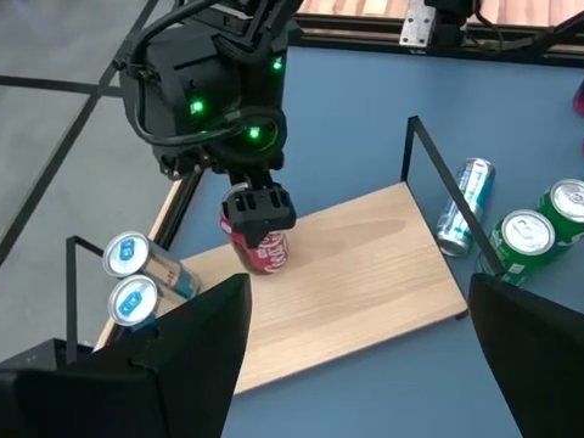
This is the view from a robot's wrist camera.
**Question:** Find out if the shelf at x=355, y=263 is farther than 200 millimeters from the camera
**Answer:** yes

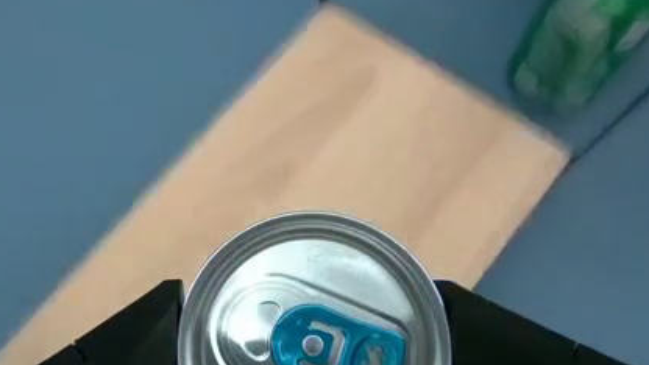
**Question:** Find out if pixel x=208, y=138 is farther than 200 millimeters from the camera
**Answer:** yes

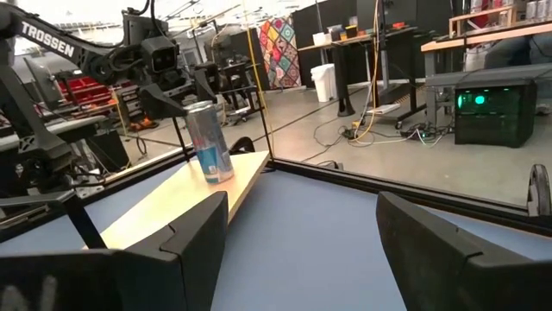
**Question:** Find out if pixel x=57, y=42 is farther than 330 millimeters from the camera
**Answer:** yes

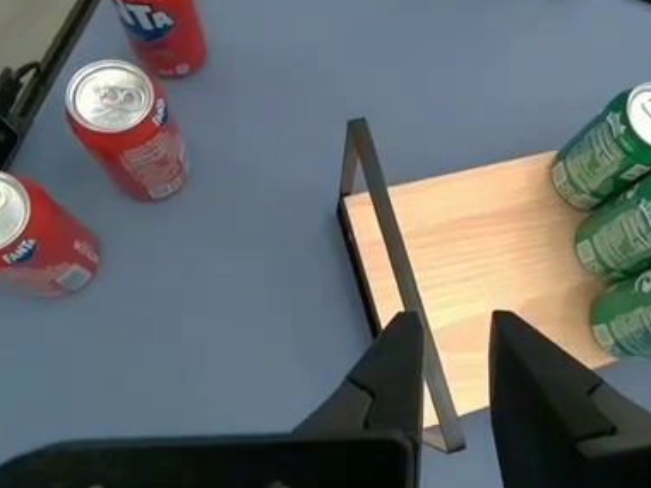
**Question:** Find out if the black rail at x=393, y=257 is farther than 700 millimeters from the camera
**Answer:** no

